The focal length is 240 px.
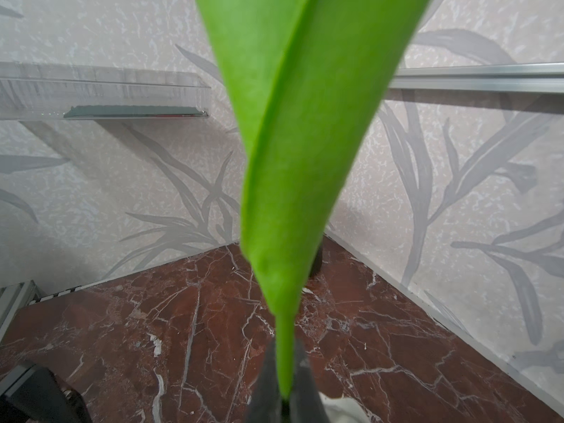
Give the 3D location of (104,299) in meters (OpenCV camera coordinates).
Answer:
(-0.369, 0.171, 0.494)

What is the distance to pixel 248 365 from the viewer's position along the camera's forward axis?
1.241 ft

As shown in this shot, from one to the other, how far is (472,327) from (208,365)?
475mm

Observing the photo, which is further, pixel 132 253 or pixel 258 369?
pixel 132 253

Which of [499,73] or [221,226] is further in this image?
[221,226]

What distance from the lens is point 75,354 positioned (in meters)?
0.393

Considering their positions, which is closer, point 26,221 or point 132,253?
point 26,221

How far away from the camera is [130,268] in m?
0.640

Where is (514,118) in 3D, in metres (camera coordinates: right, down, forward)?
(0.331, -0.123, 0.338)

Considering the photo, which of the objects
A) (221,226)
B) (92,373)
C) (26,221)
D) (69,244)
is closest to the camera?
(92,373)

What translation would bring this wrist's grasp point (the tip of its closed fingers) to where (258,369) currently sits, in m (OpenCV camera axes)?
(-0.036, 0.182, 0.279)

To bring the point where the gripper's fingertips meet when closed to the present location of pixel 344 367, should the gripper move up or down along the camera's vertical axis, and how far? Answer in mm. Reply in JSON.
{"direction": "down", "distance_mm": 182}

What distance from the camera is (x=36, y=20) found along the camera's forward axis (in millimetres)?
409

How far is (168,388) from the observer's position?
0.349 m

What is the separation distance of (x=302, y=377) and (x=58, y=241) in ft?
2.290

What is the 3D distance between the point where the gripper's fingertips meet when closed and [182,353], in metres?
0.383

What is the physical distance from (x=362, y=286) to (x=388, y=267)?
10.6cm

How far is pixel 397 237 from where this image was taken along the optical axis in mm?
546

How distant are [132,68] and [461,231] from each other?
0.705 m

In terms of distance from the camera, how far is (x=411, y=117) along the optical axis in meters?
0.464

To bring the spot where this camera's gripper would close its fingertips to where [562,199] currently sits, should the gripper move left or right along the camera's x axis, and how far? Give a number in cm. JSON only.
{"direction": "right", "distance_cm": 37.2}

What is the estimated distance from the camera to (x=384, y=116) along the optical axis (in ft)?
1.678

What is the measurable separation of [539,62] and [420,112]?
0.517ft

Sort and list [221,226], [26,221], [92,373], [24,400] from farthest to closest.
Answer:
[221,226] > [26,221] > [92,373] > [24,400]

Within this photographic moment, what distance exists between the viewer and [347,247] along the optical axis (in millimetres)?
667

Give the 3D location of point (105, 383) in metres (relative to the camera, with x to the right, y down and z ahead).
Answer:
(-0.264, 0.243, 0.355)

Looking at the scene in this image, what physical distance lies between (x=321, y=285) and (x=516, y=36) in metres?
0.485
